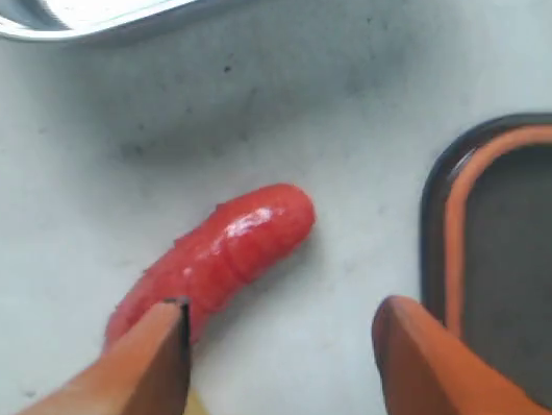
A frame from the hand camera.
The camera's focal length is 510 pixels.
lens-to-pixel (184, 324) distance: 10.9 centimeters
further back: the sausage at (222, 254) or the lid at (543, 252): The lid
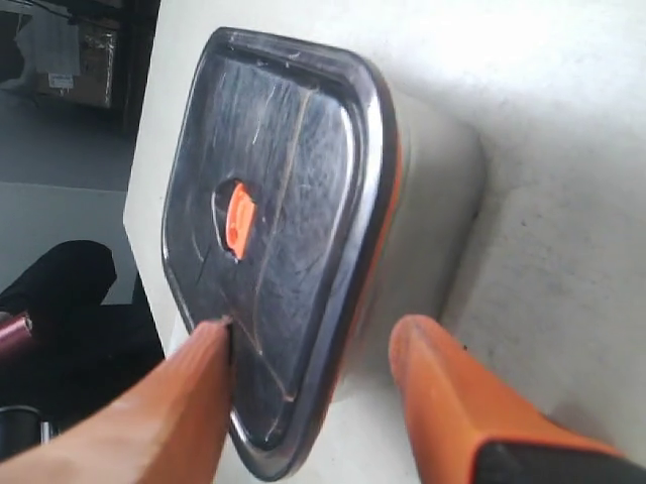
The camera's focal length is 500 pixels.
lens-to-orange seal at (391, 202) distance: 14.3 centimeters
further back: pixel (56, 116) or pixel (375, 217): Pixel (56, 116)
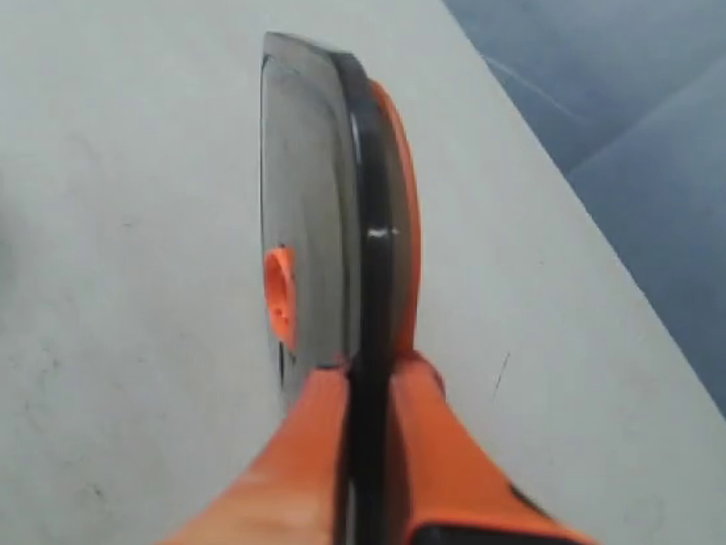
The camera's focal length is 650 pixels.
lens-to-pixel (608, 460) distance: 39.7 centimeters
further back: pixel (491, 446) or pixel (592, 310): Pixel (592, 310)
